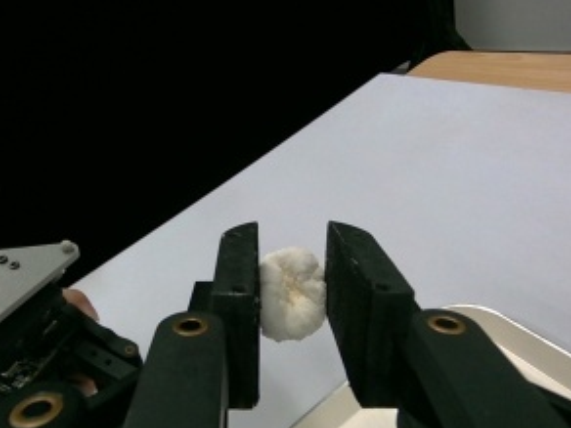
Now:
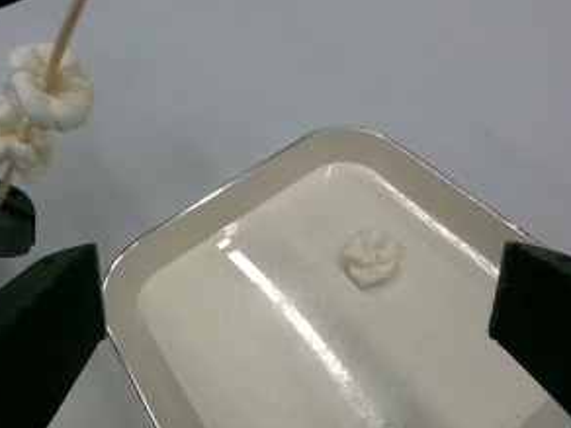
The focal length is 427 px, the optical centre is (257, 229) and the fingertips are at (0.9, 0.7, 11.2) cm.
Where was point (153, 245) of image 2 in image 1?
out of view
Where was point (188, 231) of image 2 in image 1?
[329, 419]
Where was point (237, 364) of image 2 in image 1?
out of view
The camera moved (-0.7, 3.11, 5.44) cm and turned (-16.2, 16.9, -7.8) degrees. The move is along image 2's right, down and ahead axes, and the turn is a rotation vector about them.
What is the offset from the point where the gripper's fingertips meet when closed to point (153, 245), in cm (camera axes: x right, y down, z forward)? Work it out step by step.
Match in image 1: out of view, so can't triangulate
Depth by eye ≈ 18.9 cm
Right of the camera = (x - centre x) * depth / focal length = (153 - 257) * 18.9 / 427 = -4.6 cm
Down from the camera = (y - centre y) * depth / focal length = (245 - 229) * 18.9 / 427 = 0.7 cm
From the fingertips = (right, down, depth) - fingertips = (-4.6, 0.7, 18.9) - (0.9, 0.7, 11.2) = (-5.5, 0.0, 7.7) cm
Would the fingertips close on that exact spot? no
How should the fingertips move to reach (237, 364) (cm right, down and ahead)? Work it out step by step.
Match in image 1: out of view, so can't triangulate
Depth by eye ≈ 16.5 cm
Right of the camera = (x - centre x) * depth / focal length = (237 - 257) * 16.5 / 427 = -0.8 cm
Down from the camera = (y - centre y) * depth / focal length = (364 - 229) * 16.5 / 427 = 5.2 cm
From the fingertips = (right, down, depth) - fingertips = (-0.8, 5.2, 16.5) - (0.9, 0.7, 11.2) = (-1.7, 4.5, 5.3) cm
Would the fingertips close on that exact spot? no
